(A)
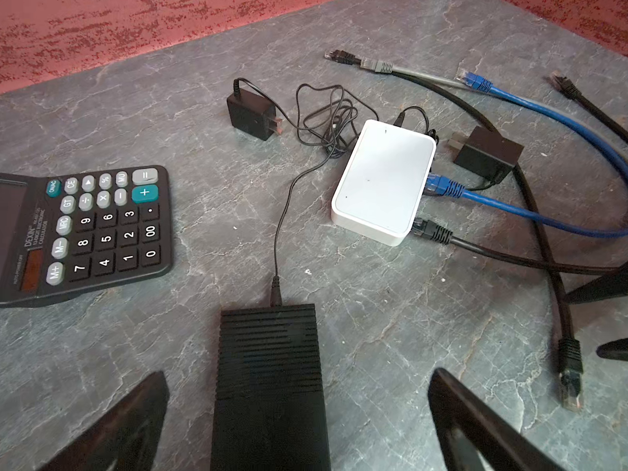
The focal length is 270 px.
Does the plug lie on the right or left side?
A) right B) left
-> A)
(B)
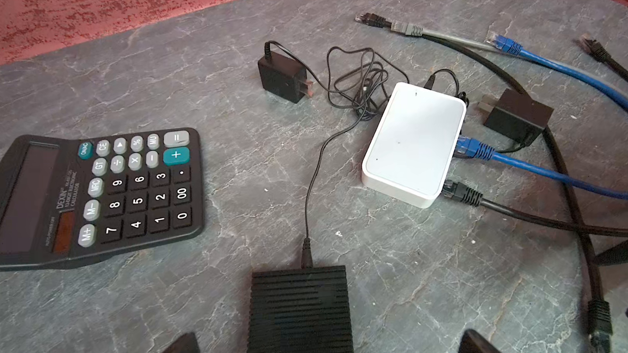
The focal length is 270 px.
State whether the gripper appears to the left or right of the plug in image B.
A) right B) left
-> B)
